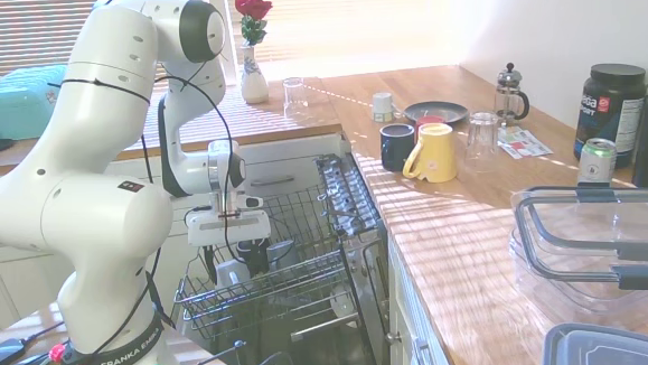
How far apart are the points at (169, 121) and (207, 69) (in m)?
0.150
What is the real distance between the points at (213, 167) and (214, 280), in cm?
29.8
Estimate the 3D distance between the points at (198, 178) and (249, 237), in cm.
21.7
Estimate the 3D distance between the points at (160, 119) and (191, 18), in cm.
29.8
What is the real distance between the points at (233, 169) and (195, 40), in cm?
38.3
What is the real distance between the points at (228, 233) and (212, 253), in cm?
6.2
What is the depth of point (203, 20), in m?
0.694
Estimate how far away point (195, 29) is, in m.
0.688
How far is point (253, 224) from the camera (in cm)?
111.1
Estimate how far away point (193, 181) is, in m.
0.986
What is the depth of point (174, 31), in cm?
68.9
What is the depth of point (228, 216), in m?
1.085
